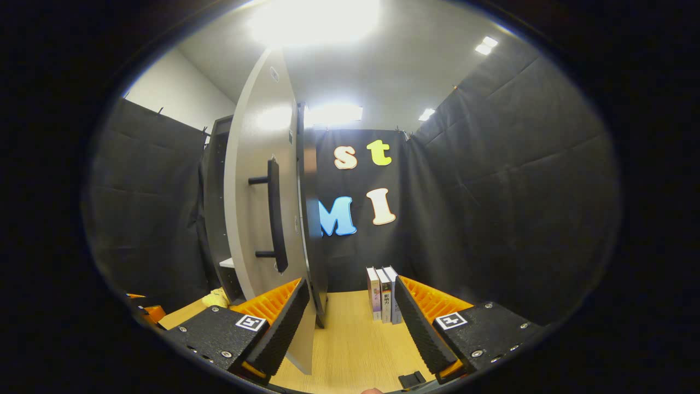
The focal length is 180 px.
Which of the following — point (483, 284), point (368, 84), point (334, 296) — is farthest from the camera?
point (368, 84)

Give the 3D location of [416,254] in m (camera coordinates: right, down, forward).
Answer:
(0.165, 0.150, 0.397)

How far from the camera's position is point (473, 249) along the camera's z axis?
0.850ft

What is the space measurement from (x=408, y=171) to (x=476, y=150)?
0.237 metres

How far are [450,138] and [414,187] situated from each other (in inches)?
7.12

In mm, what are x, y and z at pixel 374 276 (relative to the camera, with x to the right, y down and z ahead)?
(33, 117, 218)

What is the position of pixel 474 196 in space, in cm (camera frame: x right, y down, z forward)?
(22.3, -1.0, 25.8)

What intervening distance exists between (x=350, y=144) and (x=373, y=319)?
19.15 inches

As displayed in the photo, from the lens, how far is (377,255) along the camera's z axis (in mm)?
414

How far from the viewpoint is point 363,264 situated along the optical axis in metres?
0.407

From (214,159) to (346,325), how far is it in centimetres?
35.2

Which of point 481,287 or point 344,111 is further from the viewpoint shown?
point 344,111

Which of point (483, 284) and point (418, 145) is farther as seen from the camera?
point (418, 145)

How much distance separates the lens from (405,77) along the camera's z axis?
607 mm

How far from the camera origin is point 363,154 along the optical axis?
488mm

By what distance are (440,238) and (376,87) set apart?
825 millimetres

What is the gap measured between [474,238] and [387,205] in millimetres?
243

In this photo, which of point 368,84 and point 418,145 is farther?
point 368,84

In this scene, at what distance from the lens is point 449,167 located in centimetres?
32.0

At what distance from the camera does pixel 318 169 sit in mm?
456

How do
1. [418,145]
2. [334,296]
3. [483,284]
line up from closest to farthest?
[483,284] → [334,296] → [418,145]

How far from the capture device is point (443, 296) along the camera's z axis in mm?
86

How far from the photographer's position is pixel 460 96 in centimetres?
23.0
